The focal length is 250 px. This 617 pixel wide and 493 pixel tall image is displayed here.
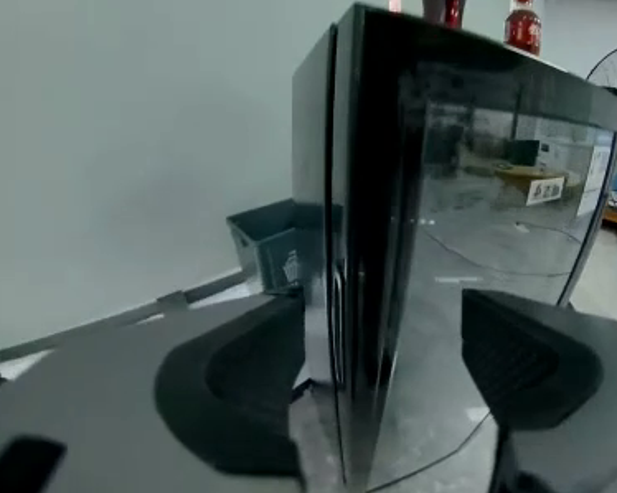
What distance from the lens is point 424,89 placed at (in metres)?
0.08

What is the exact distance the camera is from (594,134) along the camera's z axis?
11.7 cm

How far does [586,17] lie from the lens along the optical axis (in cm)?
78.3

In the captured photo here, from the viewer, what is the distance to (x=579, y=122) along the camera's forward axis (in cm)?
10.9

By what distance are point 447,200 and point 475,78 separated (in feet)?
0.22

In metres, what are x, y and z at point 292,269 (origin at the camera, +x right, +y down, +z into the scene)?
(-0.043, 0.064, 0.718)

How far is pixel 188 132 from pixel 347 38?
58.2 centimetres

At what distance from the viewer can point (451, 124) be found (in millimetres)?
88

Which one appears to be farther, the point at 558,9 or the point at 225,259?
the point at 558,9

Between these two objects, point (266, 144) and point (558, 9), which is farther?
point (558, 9)

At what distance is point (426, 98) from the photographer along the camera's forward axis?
3.26 inches

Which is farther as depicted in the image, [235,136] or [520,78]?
[235,136]

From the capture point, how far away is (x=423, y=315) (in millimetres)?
137

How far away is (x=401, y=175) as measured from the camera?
98 mm

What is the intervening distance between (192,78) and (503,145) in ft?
2.03

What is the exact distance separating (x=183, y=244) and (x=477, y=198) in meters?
0.72

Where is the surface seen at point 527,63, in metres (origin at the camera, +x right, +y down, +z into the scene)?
(0.129, -0.107, 0.083)

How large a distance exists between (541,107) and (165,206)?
28.39 inches

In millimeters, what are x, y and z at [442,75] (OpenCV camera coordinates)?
(59, -78, 84)

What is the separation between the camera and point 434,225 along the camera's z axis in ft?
0.37

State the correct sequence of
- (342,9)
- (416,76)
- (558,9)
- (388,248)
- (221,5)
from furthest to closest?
1. (558,9)
2. (342,9)
3. (221,5)
4. (388,248)
5. (416,76)

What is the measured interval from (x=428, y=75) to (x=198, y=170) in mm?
631

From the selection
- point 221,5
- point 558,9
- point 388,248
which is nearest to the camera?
point 388,248
